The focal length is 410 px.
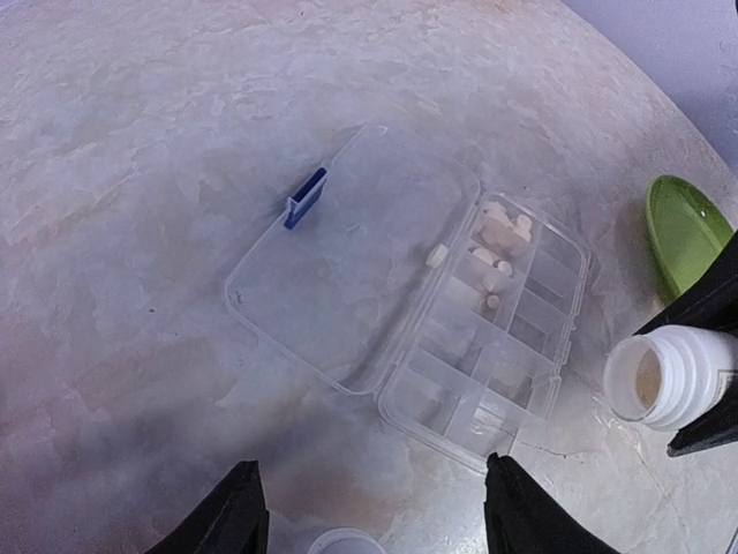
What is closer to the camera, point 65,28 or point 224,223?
point 224,223

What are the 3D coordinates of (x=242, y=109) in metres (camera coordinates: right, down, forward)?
(-0.071, -0.094, 0.206)

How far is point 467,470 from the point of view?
0.487ft

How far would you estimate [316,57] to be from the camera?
241mm

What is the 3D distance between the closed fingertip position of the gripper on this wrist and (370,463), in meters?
0.052

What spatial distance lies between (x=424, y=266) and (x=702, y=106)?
21.80 inches

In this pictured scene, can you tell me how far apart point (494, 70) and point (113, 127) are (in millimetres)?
270

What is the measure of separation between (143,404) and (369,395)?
0.088m

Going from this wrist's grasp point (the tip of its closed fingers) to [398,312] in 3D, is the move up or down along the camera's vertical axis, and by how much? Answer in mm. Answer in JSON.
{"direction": "up", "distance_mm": 36}

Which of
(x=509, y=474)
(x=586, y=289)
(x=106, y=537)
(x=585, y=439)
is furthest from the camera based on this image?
(x=586, y=289)

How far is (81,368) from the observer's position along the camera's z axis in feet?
0.429

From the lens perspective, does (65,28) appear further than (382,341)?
Yes

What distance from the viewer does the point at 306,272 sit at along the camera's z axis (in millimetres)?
171

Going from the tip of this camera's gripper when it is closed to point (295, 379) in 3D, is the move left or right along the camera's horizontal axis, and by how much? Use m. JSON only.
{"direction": "left", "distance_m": 0.030}

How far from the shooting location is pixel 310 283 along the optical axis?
0.170 meters

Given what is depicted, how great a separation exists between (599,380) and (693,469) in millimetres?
98

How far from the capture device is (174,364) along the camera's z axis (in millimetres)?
142

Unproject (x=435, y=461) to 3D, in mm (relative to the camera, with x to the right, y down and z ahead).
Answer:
(26, 72, 148)

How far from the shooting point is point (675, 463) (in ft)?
0.551

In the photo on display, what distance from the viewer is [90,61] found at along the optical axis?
20.2cm

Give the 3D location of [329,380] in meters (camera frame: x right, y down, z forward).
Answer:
(-0.016, 0.039, 0.154)

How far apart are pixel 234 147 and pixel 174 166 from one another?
0.106 feet

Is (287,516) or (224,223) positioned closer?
(287,516)

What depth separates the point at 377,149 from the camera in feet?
0.698

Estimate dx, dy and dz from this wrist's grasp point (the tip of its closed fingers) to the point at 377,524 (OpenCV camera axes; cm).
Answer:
(0.2, 4.1, 3.8)

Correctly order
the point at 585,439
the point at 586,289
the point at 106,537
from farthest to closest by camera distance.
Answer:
the point at 586,289 → the point at 585,439 → the point at 106,537

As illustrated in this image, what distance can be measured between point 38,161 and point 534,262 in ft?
0.902
